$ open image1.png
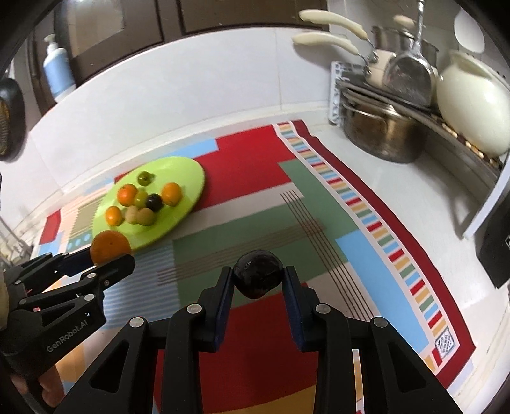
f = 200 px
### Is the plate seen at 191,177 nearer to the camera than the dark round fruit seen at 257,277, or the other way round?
I'd say the dark round fruit.

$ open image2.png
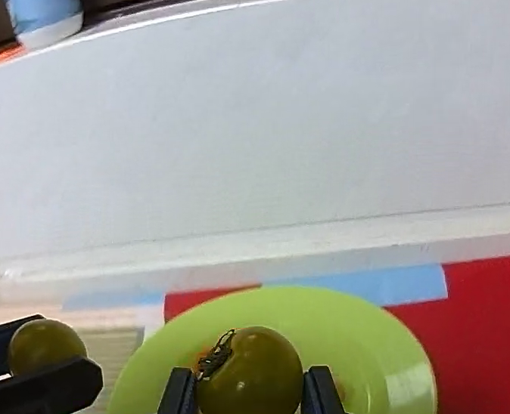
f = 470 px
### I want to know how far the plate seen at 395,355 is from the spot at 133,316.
It comes to 22cm.

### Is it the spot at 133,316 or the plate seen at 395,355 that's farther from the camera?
The spot at 133,316 is the farther one.

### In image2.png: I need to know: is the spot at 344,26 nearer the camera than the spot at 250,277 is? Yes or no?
Yes.

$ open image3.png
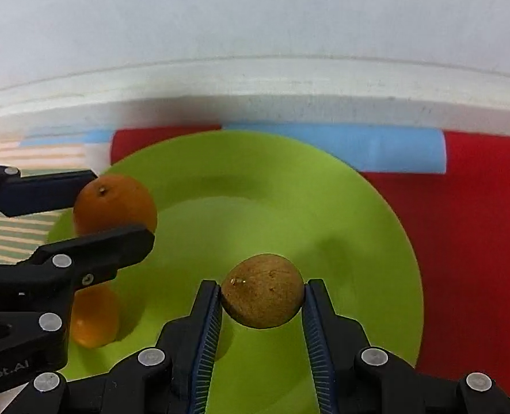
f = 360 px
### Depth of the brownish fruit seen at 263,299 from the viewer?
It's roughly 10cm from the lens.

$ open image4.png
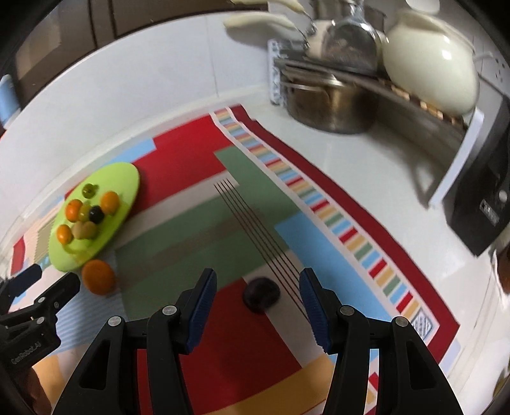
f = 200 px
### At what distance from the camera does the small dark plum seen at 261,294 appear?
The small dark plum seen at 261,294 sits about 14cm away.

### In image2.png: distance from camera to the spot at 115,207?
The camera is 38cm from the spot at 115,207.

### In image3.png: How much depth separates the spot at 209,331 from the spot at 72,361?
That's about 7cm.

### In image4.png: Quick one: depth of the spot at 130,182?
The camera is 25cm from the spot at 130,182.

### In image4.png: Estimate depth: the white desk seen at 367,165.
26cm.

